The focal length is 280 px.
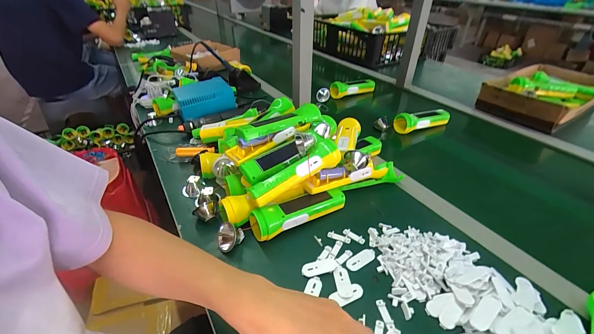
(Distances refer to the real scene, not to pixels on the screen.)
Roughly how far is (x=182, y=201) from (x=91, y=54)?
6.733 ft

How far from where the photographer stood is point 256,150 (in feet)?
1.570

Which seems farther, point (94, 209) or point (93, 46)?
point (93, 46)

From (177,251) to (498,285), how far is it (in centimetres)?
41.2

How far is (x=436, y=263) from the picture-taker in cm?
39.2

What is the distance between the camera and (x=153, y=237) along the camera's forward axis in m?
0.334

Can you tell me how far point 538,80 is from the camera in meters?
0.911

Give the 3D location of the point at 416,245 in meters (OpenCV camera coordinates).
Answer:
(0.179, 0.117, 0.414)

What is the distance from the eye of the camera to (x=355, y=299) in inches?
14.29

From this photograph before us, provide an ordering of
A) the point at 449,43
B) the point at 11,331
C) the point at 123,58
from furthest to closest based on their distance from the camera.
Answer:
the point at 449,43 > the point at 123,58 > the point at 11,331

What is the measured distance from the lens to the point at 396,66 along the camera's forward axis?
135.5 centimetres

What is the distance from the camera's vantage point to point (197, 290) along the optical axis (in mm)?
268

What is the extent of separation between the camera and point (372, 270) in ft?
1.313

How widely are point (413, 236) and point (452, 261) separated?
2.45 inches

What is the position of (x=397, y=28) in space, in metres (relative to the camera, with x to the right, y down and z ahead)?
(0.499, -0.688, 1.377)

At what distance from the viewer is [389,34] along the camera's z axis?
1244mm

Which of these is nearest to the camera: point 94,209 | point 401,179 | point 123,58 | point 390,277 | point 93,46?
point 94,209

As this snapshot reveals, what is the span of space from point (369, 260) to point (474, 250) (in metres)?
0.163

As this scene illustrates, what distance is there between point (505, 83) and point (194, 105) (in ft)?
3.253

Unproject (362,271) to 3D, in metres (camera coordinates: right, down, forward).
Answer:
(0.094, 0.150, 0.399)

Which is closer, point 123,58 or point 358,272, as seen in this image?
point 358,272

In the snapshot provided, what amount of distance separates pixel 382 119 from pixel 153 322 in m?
0.892

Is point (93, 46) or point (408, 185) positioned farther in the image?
point (93, 46)
